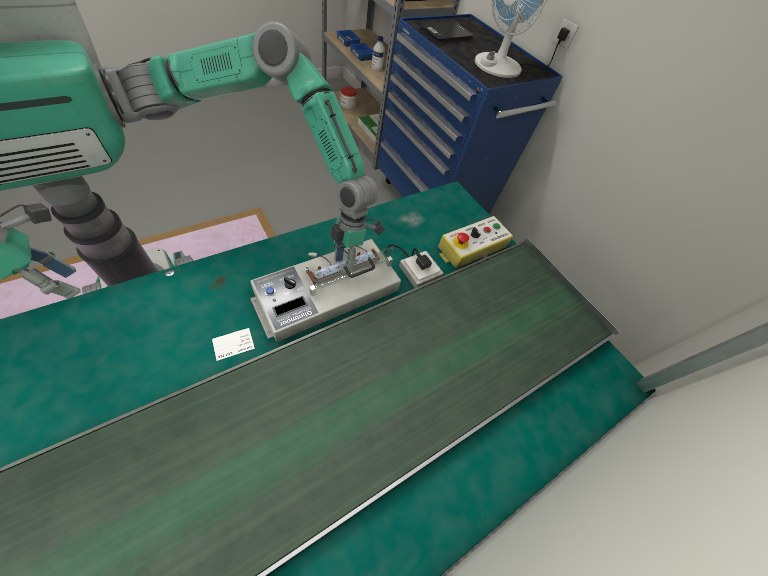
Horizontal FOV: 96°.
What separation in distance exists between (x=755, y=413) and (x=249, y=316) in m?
1.00

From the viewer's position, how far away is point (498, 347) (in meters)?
0.94

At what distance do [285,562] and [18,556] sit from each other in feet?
1.45

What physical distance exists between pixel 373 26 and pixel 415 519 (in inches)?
121.45

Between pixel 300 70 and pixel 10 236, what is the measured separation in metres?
0.60

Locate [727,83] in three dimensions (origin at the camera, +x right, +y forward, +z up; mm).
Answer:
(1123, 1122, 668)

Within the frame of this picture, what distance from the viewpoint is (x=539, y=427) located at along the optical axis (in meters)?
0.86

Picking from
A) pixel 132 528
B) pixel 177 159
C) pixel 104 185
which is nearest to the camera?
pixel 132 528

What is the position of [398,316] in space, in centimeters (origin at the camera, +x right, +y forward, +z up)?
(4.0, 94.7, -7.9)

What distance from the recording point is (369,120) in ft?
8.52

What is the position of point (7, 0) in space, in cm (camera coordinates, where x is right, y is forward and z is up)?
(-76.4, 69.7, 58.4)

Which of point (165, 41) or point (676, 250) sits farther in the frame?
point (165, 41)

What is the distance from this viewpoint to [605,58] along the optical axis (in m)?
1.39

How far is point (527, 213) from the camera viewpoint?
6.511 feet

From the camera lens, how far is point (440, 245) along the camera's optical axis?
3.716ft

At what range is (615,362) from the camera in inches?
39.24

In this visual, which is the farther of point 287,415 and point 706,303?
point 706,303

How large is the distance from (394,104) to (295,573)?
2041mm

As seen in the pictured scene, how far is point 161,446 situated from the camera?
2.286ft

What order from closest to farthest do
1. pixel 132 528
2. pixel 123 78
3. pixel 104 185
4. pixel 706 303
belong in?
pixel 132 528, pixel 123 78, pixel 706 303, pixel 104 185

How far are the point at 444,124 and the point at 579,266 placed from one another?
3.340 feet

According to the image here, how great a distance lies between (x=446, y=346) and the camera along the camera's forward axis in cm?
91.6

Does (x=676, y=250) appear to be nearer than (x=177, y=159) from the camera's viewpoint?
Yes
